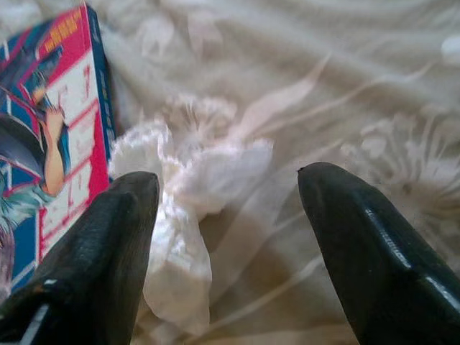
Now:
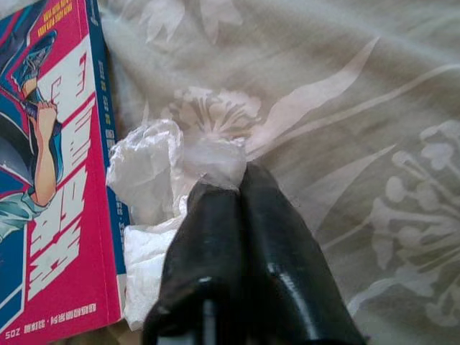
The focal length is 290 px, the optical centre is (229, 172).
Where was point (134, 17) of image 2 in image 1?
[130, 34]
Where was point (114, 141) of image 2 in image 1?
[114, 140]
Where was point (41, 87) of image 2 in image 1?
[49, 95]
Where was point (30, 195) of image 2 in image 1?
[41, 186]
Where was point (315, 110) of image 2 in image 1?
[281, 112]
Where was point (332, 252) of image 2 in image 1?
[293, 225]
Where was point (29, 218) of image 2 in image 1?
[41, 207]
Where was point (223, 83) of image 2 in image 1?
[206, 90]
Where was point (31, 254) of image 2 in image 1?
[44, 236]
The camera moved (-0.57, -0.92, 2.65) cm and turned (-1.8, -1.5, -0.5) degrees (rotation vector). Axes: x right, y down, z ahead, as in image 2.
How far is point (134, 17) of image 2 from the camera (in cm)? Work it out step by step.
In image 1: (130, 34)
Lens distortion: small
Corrected for the turn = (130, 34) rotated by (1.8, 1.5, 0.5) degrees = (138, 23)
Parallax in y = 23 - 17 = 6 px, too small to triangulate
Depth ≈ 17.5 cm
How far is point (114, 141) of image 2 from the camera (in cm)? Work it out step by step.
In image 1: (114, 140)
Lens distortion: small
Corrected for the turn = (114, 140) rotated by (1.8, 1.5, 0.5) degrees = (123, 130)
Parallax in y = 130 - 141 = -11 px
Pixels from centre = 130 - 172 = -42 px
Depth = (focal length · move down - pixels from centre · move ahead) / parallax = (290 · (-0.92) - (-42) · 2.65) / (-11) = (-266.8 - (-111.3)) / (-11) = -155.5 / (-11) = 14.1 cm
